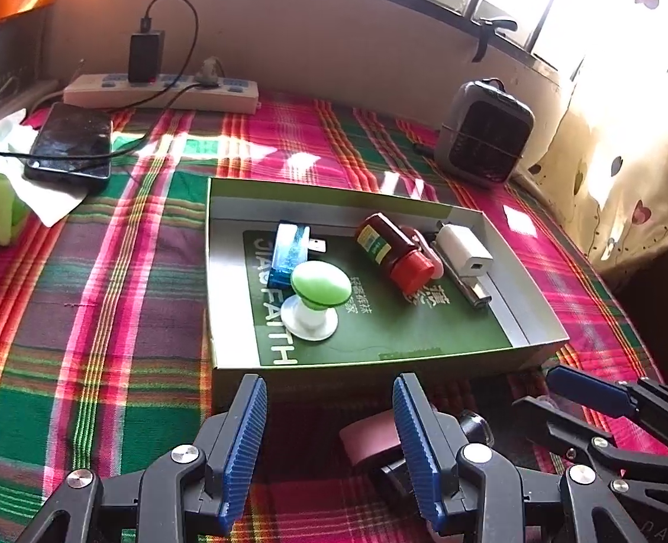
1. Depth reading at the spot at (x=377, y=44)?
0.498 meters
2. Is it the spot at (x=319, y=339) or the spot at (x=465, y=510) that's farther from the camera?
the spot at (x=319, y=339)
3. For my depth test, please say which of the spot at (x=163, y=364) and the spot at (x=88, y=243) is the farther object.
the spot at (x=88, y=243)
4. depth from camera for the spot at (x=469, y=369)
0.201 meters
